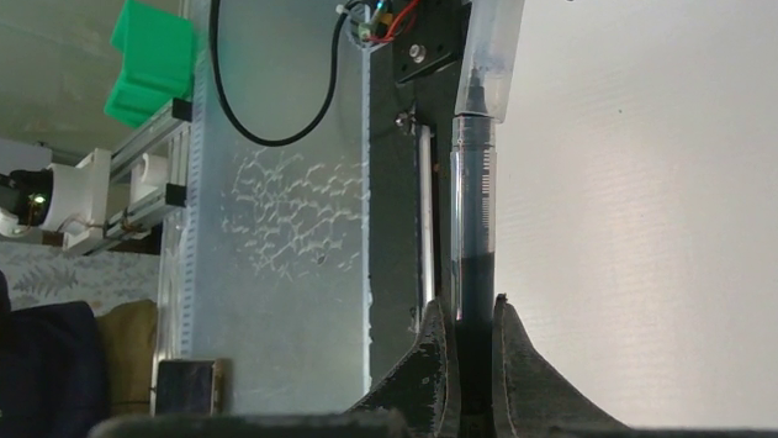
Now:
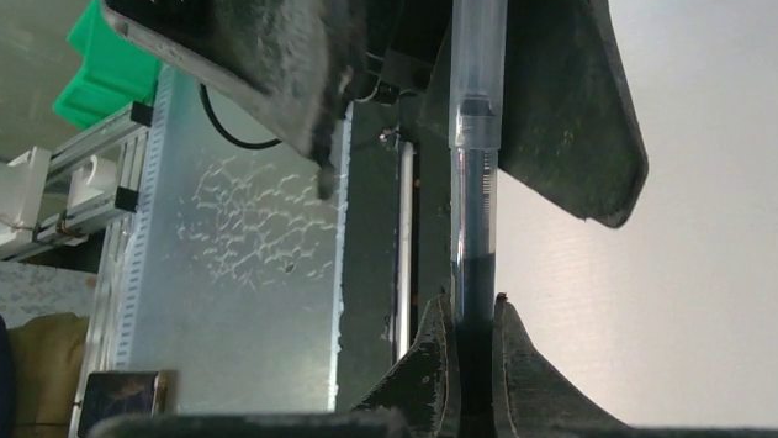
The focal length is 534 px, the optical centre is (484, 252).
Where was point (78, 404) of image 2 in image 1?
[153, 389]
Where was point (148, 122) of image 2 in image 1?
[189, 117]
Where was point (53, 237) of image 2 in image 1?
[120, 233]
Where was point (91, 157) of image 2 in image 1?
[143, 155]
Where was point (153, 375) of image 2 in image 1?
[210, 364]
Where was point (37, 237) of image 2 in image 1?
[107, 234]
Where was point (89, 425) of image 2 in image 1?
[162, 409]
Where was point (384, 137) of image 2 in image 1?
[400, 121]
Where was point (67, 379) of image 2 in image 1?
[148, 362]
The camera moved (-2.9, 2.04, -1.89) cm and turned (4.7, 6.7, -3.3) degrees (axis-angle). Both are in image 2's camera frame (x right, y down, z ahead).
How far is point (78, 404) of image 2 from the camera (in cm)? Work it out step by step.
Match in image 1: (153, 389)
Lens distortion: small
Without the rotation = (153, 389) rotated by (-4.7, -6.7, 3.3) degrees = (39, 428)
Disparity in x = 39 − 78 = -39 px
Pixels from centre = 39 − 484 = -445 px
Depth = (focal length × move right − pixels from centre × move ahead) ÷ disparity = (534 × (-2.9) − (-445) × (-1.89)) ÷ (-39) = (-1548.6 − 841.05) ÷ (-39) = -2389.65 ÷ (-39) = 61.3 cm
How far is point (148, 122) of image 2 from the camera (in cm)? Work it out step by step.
Match in image 1: (189, 117)
Lens distortion: small
Without the rotation = (189, 117) rotated by (-4.7, -6.7, 3.3) degrees = (116, 135)
Disparity in x = 116 − 148 = -32 px
Pixels from centre = 116 − 484 = -368 px
Depth = (focal length × move right − pixels from centre × move ahead) ÷ disparity = (534 × (-2.9) − (-368) × (-1.89)) ÷ (-32) = (-1548.6 − 695.52) ÷ (-32) = -2244.12 ÷ (-32) = 70.1 cm
